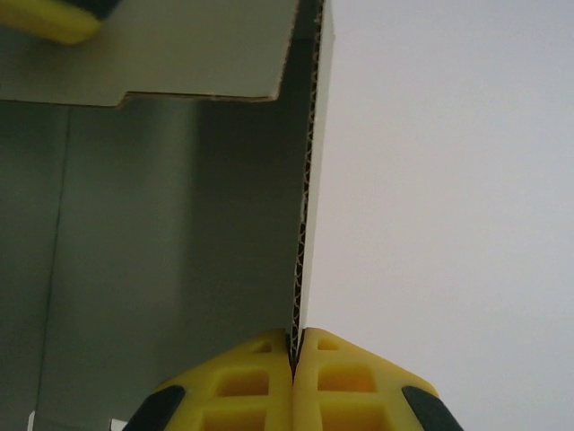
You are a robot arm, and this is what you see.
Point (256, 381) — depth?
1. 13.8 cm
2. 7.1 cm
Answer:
2
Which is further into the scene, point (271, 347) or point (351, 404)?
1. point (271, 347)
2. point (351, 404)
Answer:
1
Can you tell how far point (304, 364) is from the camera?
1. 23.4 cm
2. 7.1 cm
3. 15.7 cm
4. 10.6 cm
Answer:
2
